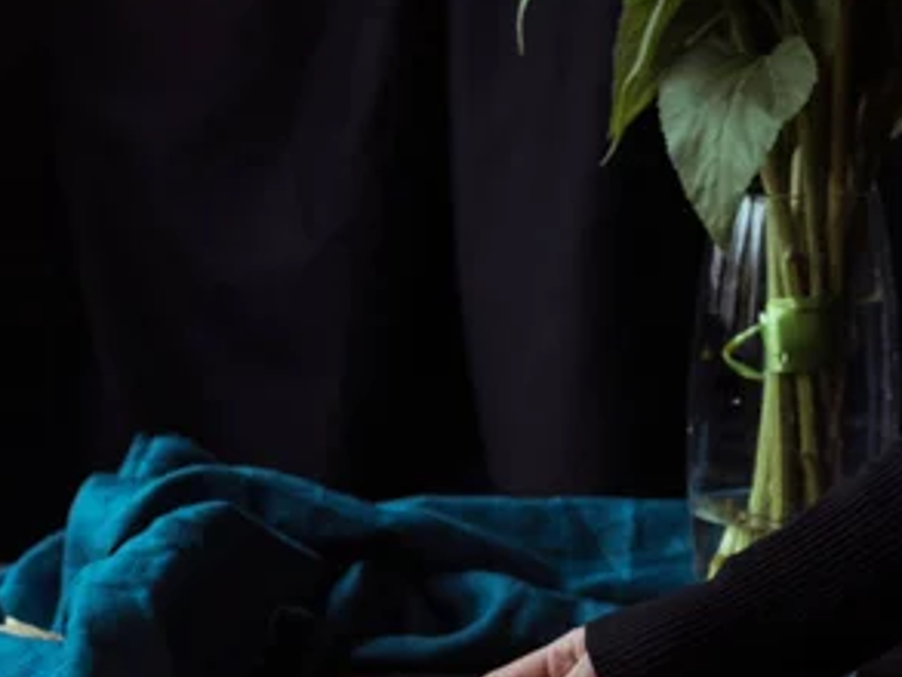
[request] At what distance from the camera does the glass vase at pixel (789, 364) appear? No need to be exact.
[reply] 80in
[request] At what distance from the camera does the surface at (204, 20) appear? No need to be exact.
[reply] 105in
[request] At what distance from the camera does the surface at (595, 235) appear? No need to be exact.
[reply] 101in
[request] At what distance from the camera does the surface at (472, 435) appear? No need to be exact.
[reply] 108in
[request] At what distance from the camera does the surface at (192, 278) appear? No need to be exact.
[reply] 106in
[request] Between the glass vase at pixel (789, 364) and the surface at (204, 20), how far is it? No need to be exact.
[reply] 30in
